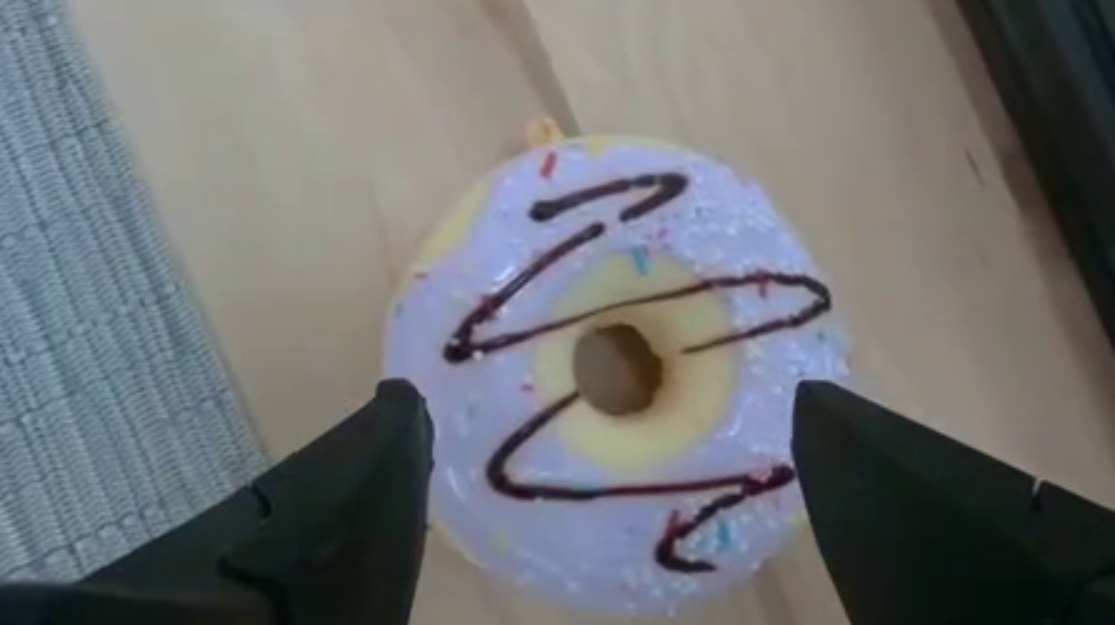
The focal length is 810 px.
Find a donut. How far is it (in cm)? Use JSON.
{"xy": [616, 253], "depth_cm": 14.1}
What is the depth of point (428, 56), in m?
0.160
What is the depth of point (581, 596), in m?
0.131
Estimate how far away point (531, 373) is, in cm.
13.5
